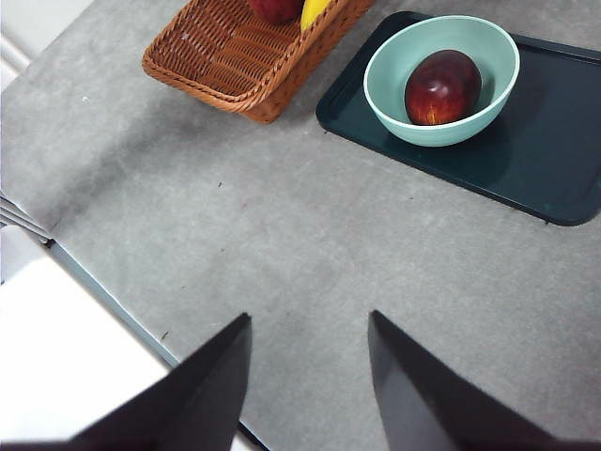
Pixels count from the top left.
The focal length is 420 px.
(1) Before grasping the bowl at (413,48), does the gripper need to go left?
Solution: No.
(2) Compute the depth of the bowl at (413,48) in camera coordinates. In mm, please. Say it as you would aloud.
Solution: Three hundred eighty-four millimetres.
